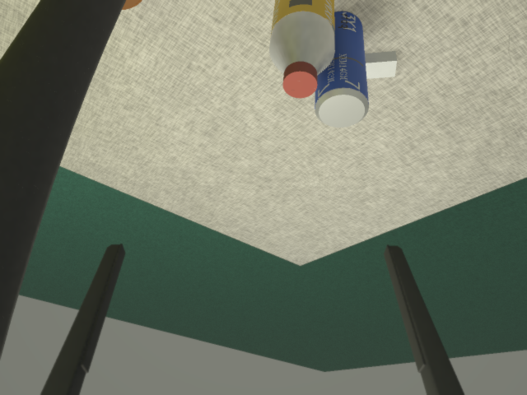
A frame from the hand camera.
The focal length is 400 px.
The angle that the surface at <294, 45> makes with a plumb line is 30°.
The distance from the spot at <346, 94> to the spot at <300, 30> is 73 mm.
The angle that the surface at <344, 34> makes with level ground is 90°.
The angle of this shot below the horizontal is 33°.
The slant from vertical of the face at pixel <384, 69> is 90°.
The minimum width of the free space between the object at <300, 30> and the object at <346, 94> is 7 mm.
